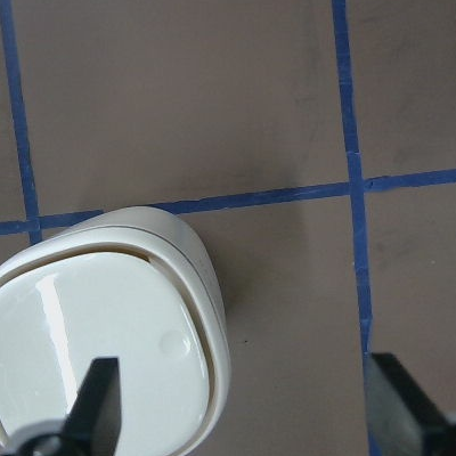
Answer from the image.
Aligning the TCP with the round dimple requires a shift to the left.
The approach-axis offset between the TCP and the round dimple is 10 centimetres.
